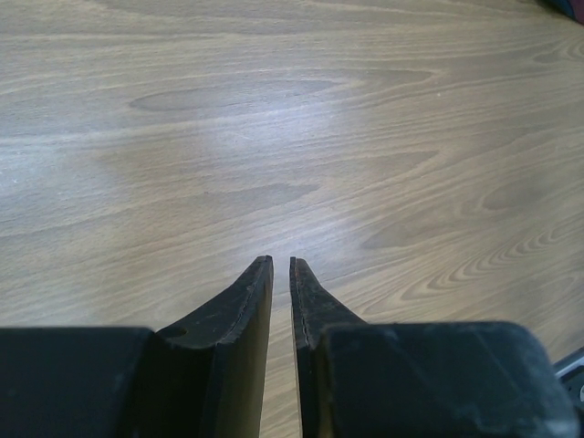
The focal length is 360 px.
Give me the range from the camera to the spot at pixel [52, 117]. Use inches.
Answer:
8.6 inches
Which of the spot at pixel [126, 18] or the spot at pixel [156, 343] is the shorter distance from the camera?
Answer:
The spot at pixel [156, 343]
How far away from the viewer does the spot at pixel [463, 146] sit in inches?
Answer:
14.1 inches
